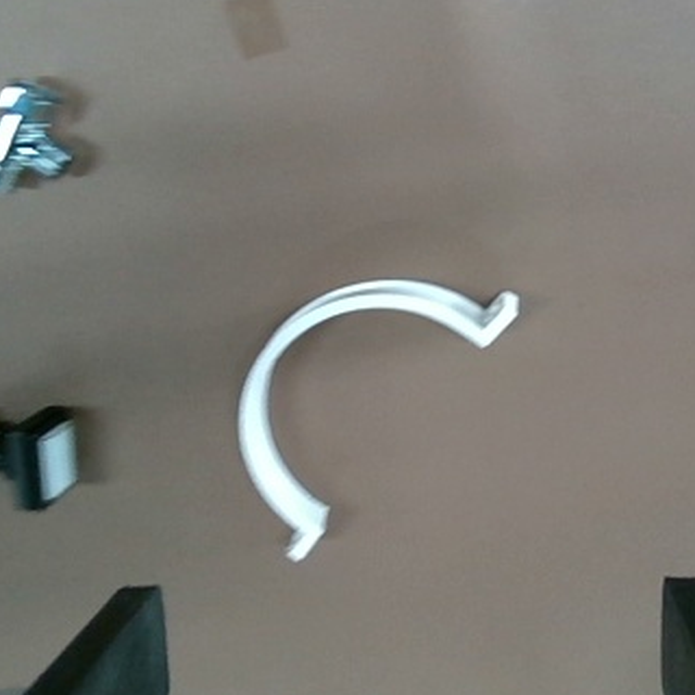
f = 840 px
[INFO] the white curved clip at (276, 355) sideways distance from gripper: left 10 cm
